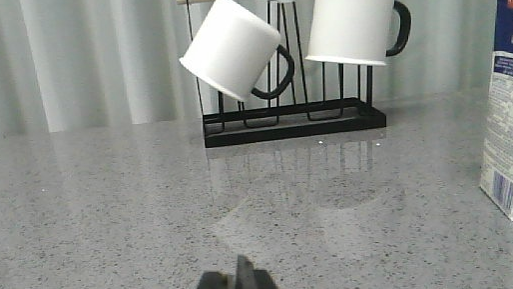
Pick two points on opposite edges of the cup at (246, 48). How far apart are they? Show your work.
Actual size ≈ 8.7 cm
Edge pixels: (220, 91), (264, 22)
Size in the image = √((264 - 220)² + (91 - 22)²) = 82 px
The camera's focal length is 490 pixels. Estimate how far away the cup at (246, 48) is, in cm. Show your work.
Distance from the camera = focal length · actual size / size in the image = 490 · 8.7 / 82 = 52.0 cm
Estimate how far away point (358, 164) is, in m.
0.494
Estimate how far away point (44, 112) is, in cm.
77.4
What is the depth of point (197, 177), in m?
0.505
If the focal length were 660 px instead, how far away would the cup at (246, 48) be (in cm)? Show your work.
Distance from the camera = focal length · actual size / size in the image = 660 · 8.7 / 82 = 70.0 cm
